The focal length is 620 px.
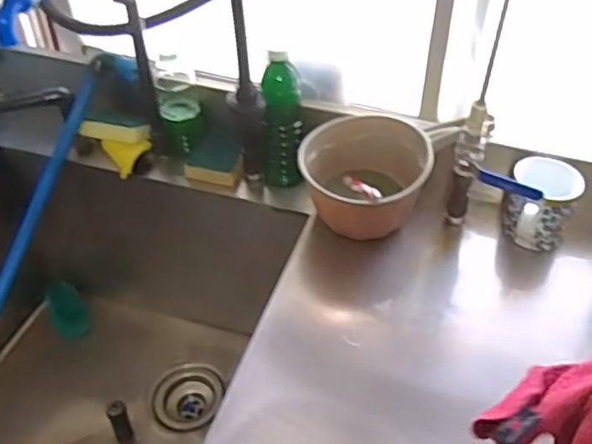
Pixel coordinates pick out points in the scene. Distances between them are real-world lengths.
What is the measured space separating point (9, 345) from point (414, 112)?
2.609ft

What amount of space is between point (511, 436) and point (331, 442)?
0.247 m

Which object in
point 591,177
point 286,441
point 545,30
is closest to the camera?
point 286,441

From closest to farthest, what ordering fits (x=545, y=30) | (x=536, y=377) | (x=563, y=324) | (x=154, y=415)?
(x=536, y=377)
(x=545, y=30)
(x=563, y=324)
(x=154, y=415)

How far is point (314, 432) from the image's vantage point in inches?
27.09

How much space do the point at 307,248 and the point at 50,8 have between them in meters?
0.594

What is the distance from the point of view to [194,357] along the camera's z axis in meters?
1.194

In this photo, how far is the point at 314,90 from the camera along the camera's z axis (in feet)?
3.039

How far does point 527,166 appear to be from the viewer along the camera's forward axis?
0.805 metres

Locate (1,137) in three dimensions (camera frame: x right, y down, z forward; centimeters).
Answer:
(-43.9, -13.2, 99.3)

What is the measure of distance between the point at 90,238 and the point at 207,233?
0.667 ft

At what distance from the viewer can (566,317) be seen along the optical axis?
857 mm

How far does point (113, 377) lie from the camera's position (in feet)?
3.859

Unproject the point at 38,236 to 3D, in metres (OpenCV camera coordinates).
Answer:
(-0.441, 0.020, 1.152)

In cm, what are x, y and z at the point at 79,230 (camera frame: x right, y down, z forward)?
(-37.5, 1.0, 115.8)

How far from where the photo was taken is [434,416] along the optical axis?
2.265ft

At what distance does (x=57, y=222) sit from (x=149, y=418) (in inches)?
14.63

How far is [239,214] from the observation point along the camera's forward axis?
1.178 metres

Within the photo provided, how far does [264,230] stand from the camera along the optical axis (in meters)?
1.177

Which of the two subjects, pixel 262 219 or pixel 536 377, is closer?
pixel 536 377

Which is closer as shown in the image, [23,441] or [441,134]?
[441,134]

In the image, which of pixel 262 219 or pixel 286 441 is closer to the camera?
pixel 286 441

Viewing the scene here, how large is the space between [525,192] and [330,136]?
28.4cm
